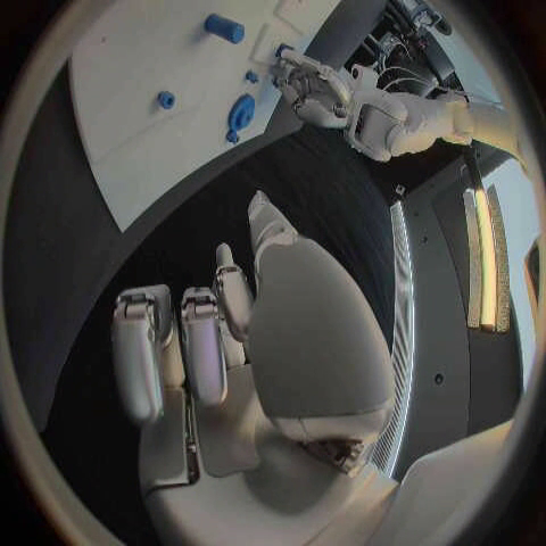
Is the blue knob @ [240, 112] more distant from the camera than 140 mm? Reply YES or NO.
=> YES
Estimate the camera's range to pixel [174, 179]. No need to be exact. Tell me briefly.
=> About 208 mm.
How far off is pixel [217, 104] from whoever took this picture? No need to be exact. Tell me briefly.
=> Pixel [217, 104] sits about 168 mm away.
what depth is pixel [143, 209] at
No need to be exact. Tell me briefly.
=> 182 mm.
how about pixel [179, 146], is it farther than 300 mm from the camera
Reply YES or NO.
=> NO
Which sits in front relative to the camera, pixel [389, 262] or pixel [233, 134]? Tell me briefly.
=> Looks like pixel [233, 134].
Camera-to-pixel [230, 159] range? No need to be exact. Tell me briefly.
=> Somewhere near 345 mm.
